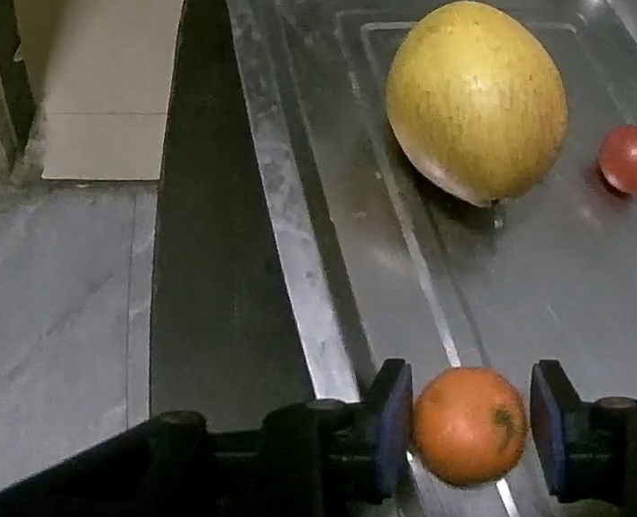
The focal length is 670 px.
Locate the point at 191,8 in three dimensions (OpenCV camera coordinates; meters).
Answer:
(-0.051, -0.092, 0.236)

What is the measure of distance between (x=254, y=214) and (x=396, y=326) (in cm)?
5.2

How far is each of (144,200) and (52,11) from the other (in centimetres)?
51.5

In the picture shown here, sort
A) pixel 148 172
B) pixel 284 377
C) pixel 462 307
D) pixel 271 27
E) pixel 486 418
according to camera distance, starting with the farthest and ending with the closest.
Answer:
pixel 148 172
pixel 271 27
pixel 462 307
pixel 284 377
pixel 486 418

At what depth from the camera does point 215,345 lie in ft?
0.569

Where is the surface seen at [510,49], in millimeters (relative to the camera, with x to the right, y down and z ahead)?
(53, -59, 175)

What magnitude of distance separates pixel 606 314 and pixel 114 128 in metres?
1.055

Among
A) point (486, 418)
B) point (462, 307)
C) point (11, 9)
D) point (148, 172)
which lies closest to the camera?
point (486, 418)

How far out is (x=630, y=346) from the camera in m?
0.190

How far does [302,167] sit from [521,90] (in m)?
0.073

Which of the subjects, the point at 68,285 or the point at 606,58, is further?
the point at 68,285

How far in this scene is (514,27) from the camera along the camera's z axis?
0.589 ft

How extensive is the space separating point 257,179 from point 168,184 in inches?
1.08

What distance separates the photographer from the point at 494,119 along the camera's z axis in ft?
0.578

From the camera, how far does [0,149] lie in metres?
0.966

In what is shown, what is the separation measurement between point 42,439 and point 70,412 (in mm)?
58

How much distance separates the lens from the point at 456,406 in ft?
0.480

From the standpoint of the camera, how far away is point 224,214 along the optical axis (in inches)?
7.62

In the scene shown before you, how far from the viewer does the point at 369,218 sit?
0.677 ft

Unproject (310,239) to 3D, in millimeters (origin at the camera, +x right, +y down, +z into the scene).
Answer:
(-2, -5, 183)

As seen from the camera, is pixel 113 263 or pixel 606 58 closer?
pixel 606 58

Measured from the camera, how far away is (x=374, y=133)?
0.729 ft
